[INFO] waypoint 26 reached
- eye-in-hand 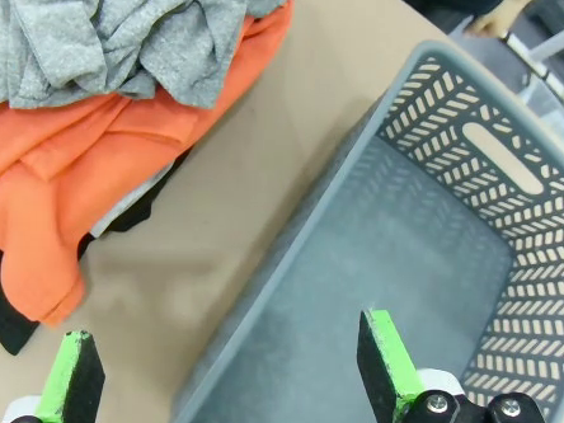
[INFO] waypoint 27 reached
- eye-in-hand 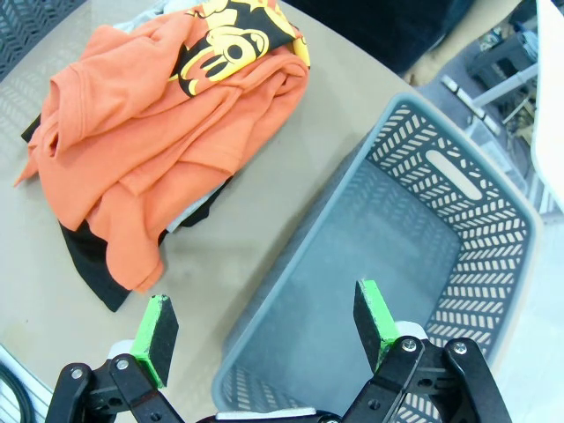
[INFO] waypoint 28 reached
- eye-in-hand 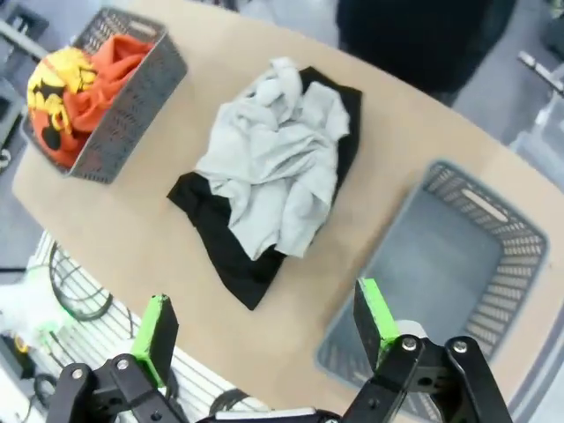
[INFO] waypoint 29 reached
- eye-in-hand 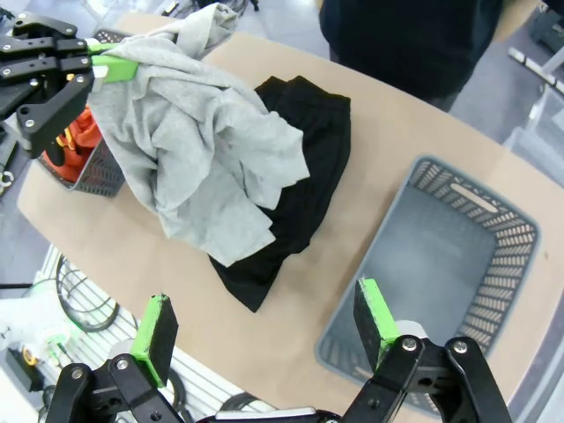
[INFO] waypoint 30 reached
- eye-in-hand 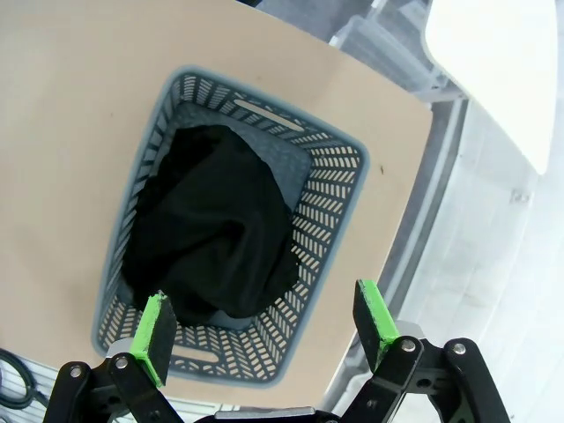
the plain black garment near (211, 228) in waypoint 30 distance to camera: 0.31 meters
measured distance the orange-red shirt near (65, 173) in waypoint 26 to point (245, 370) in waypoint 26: 0.19 meters
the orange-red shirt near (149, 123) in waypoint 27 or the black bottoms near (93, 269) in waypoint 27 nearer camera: the orange-red shirt
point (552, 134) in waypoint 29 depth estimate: 1.20 meters
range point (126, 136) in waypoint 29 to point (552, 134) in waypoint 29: 1.85 meters
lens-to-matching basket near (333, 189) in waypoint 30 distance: 0.37 meters
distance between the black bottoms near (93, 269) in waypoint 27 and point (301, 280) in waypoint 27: 0.22 meters
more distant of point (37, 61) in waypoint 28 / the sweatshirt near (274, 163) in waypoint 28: point (37, 61) in waypoint 28
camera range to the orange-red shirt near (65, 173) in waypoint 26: 0.25 meters
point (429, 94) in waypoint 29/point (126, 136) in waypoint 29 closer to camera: point (126, 136) in waypoint 29
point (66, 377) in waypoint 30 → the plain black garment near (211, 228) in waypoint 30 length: 0.24 meters
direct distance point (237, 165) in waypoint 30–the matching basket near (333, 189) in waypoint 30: 0.12 meters
